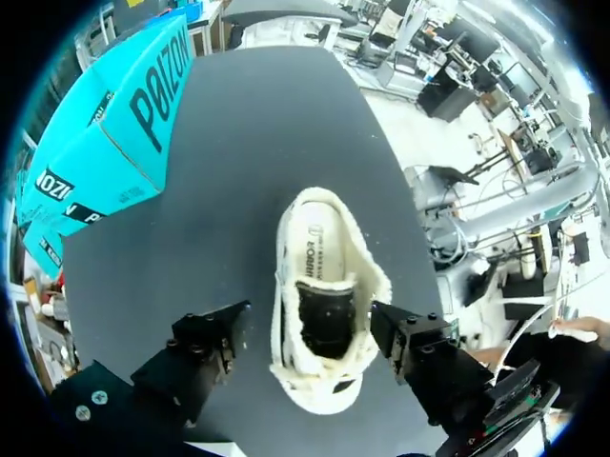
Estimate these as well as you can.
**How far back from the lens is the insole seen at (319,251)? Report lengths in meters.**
About 0.202 meters.

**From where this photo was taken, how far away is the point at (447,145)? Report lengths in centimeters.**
About 159.2 centimeters.

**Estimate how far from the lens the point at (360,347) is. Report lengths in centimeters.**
About 15.3 centimeters.

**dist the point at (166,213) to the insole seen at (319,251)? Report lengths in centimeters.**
About 20.4 centimeters.

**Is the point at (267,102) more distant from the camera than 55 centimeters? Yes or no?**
No.

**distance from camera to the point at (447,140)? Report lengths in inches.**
About 63.7 inches.

